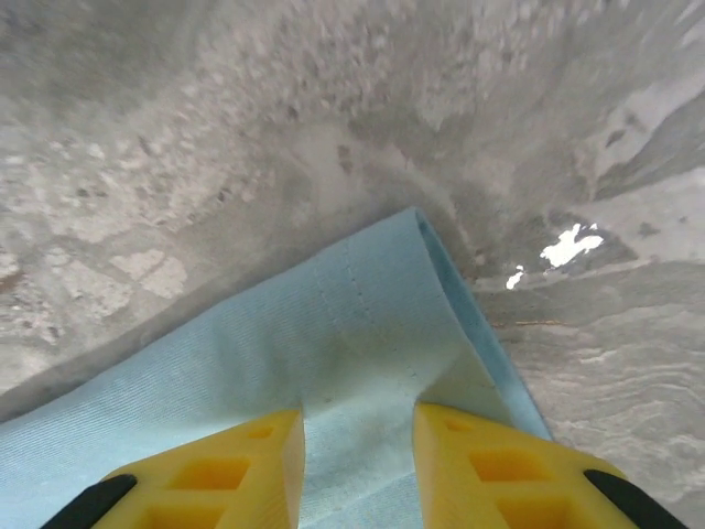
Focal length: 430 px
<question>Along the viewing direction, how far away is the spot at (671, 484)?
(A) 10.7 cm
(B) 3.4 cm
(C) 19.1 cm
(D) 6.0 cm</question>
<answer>A</answer>
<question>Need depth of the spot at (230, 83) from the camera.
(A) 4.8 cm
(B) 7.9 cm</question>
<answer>B</answer>
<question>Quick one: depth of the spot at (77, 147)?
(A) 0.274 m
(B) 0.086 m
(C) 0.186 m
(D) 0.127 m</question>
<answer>B</answer>
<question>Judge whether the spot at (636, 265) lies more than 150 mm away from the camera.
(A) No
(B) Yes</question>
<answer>A</answer>
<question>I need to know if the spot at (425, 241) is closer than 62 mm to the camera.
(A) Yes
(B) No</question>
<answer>B</answer>
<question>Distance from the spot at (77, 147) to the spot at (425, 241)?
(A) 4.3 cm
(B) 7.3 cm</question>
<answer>B</answer>
